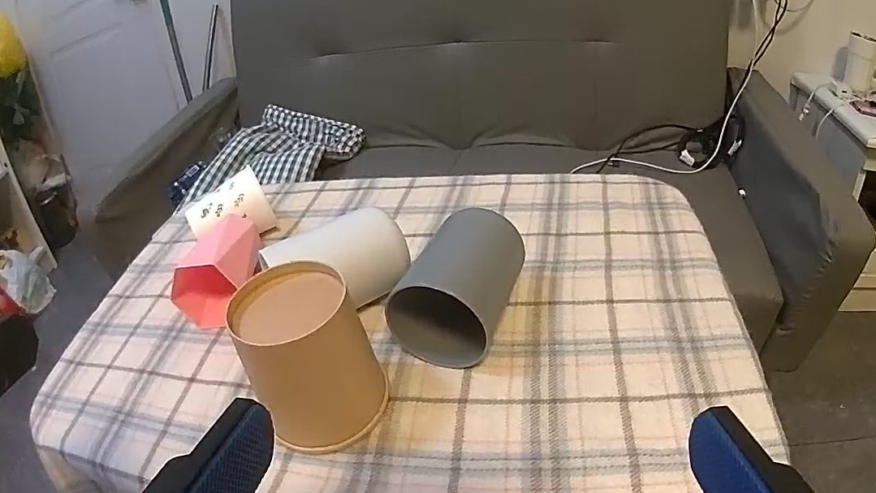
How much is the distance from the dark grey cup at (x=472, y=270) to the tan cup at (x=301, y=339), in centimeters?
11.9 cm

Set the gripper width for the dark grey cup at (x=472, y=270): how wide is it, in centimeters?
6.6 cm

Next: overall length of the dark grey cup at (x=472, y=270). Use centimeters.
11.5 cm

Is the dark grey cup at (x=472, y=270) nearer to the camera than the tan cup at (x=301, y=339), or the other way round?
The tan cup

